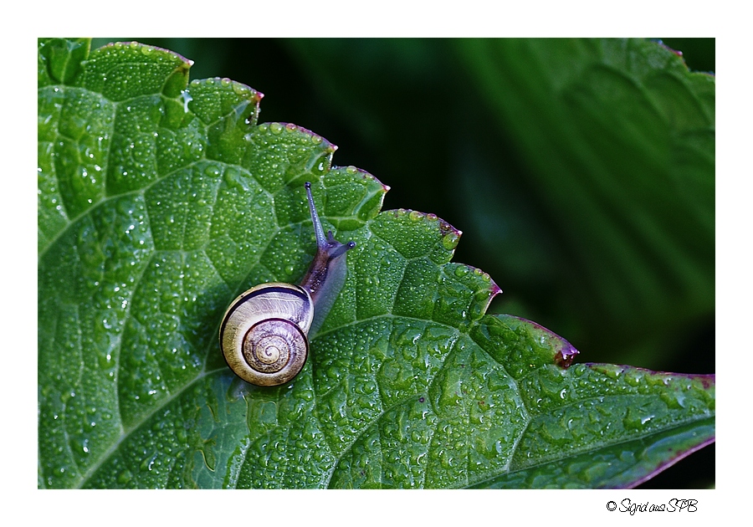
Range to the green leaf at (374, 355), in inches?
5.1
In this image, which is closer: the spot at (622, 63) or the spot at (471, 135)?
spot at (622, 63)
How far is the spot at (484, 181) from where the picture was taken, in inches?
7.1
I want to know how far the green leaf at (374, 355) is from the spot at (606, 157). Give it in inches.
2.4
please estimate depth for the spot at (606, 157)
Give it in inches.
6.3
